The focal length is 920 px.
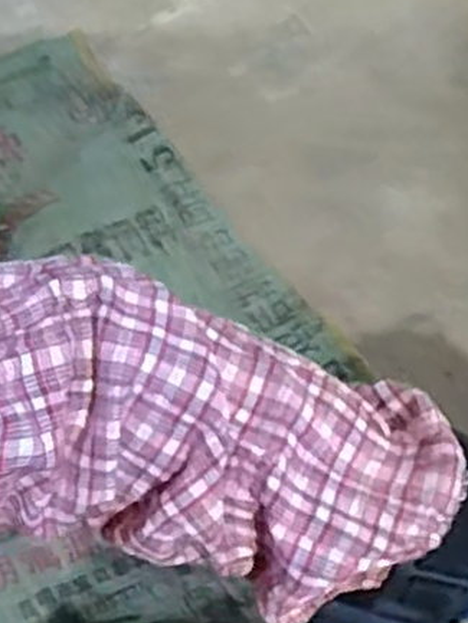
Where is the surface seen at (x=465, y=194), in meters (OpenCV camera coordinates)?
(0.271, -0.136, 1.113)

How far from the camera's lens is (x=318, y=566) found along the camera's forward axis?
1.073 ft

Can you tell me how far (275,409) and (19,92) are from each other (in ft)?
3.280

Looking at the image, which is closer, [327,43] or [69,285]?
[69,285]

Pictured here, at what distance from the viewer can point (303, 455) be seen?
1.105 feet

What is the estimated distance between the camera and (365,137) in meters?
1.159

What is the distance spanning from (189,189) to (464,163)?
0.334 m

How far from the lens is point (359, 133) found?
3.818 feet

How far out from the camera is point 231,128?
1.147 meters

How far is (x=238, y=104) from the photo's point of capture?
1.156 metres

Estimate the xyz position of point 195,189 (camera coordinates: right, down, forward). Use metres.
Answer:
(-0.050, -0.151, 1.156)

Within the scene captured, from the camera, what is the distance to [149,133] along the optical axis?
45.50 inches

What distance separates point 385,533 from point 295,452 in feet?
0.139

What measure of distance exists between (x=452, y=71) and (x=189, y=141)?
0.358 meters

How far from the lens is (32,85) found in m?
1.240

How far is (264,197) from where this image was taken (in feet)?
3.692

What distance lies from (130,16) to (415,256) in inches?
23.94

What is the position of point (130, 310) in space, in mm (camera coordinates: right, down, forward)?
(-38, 0, 329)

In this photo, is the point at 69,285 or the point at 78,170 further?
the point at 78,170

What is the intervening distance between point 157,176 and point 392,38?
1.283 feet
